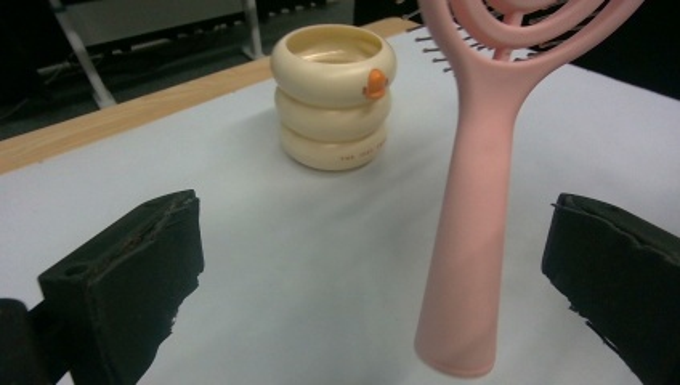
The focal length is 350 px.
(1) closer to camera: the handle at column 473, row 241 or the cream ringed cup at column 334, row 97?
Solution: The handle.
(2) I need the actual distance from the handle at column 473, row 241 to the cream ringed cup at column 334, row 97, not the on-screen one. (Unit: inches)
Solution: 6.8 inches.
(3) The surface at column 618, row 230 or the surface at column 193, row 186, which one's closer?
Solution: The surface at column 618, row 230.
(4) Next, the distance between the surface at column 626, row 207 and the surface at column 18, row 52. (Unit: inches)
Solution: 73.0 inches.
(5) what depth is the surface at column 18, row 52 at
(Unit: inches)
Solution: 51.4 inches.
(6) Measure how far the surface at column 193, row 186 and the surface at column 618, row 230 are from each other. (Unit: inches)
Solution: 11.6 inches.
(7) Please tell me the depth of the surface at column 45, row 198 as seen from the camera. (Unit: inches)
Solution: 11.3 inches.
